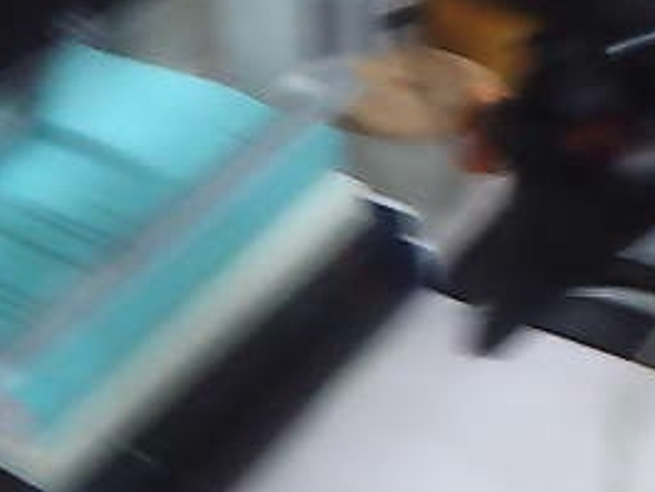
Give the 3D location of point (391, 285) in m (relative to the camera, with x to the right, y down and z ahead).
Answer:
(0.035, 0.022, 0.616)

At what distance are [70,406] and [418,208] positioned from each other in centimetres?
29.2

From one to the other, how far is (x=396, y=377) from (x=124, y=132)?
0.192 m

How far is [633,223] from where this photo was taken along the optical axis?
35.0cm

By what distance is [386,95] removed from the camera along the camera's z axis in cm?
66.7

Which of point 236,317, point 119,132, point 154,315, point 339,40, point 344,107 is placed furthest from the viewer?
point 339,40

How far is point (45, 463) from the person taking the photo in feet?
1.466

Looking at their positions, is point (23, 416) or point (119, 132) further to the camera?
point (119, 132)

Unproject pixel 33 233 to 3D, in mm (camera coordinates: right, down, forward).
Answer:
(-137, -6, 520)

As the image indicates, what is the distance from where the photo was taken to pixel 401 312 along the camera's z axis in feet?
2.071

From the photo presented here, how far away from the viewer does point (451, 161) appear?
0.664 metres

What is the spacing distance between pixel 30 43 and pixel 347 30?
28.2cm

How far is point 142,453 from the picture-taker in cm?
47.4

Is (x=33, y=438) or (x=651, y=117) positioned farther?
(x=33, y=438)

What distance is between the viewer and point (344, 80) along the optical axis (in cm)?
63.4

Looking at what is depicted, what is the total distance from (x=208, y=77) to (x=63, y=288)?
14.80 inches

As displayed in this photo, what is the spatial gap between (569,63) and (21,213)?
29.1 centimetres

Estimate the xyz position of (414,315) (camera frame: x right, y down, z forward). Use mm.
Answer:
(48, 39, 630)

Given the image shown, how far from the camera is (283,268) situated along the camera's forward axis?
568 mm

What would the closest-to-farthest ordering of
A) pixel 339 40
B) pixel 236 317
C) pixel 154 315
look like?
1. pixel 154 315
2. pixel 236 317
3. pixel 339 40

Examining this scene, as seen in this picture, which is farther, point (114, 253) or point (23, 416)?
point (114, 253)

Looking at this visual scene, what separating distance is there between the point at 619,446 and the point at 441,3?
31.8 centimetres

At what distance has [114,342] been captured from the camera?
0.473m
